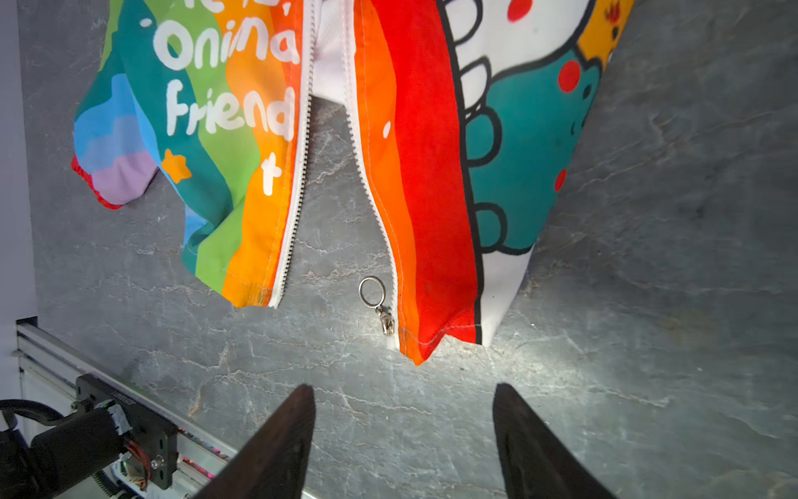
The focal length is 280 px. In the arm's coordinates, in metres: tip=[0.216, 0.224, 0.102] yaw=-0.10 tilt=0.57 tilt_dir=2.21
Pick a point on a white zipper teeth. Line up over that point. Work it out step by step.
White zipper teeth: at (309, 19)
Going straight down, the gripper lands at: (446, 330)
Error right in the image ≈ -0.095 m
Error up in the image ≈ 0.182 m
Image right, in the arm's axes = (cos(yaw), sin(yaw)) = (cos(-0.10), sin(-0.10)) = (0.995, -0.100)
Image up, in the arm's axes = (-sin(yaw), cos(yaw)) = (0.100, 0.995)
Move = error right × image right + error up × image up = -0.095 × (0.995, -0.100) + 0.182 × (0.100, 0.995) = (-0.076, 0.191) m
Goal = tip + move = (0.216, 0.224) + (-0.076, 0.191) = (0.140, 0.415) m
Length of the move = √((-0.076)² + 0.191²) = 0.206 m
Lined up already (within 0.02 m)? 0.206 ≥ 0.02, so no
